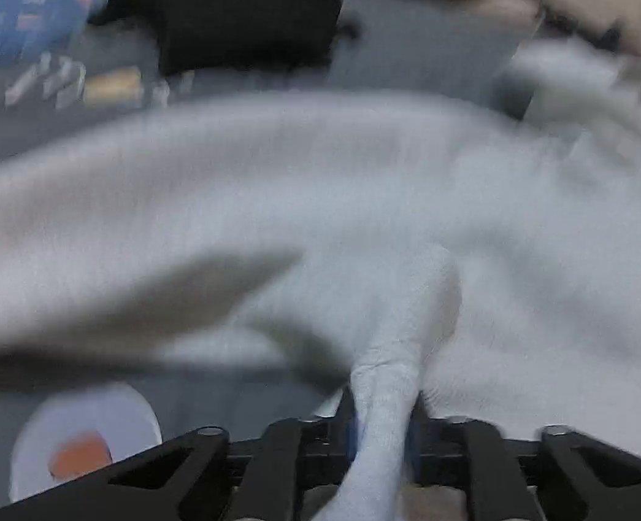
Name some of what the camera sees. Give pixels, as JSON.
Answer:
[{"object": "hoodie", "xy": [402, 324]}]

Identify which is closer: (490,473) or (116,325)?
(490,473)

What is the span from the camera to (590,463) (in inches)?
2.96

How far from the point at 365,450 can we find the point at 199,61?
0.477m

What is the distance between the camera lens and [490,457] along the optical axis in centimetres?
7.9

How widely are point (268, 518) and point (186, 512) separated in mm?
16

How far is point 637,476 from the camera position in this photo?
0.210 feet

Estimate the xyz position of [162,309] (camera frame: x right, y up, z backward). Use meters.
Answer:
(-0.074, -0.022, -0.205)

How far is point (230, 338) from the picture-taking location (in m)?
0.208

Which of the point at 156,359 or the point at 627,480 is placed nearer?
the point at 627,480

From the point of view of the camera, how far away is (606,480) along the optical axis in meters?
0.070

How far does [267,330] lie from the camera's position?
0.670 feet

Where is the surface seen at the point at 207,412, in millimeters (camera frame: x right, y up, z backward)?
(-51, -65, -190)

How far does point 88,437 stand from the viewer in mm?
176

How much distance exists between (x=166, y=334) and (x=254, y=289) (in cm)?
4.8

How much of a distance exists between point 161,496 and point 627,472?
0.086 meters

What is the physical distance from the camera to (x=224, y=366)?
0.669 ft

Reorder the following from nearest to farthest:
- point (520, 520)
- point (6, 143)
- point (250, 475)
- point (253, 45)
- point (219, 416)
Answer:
point (520, 520), point (250, 475), point (219, 416), point (6, 143), point (253, 45)
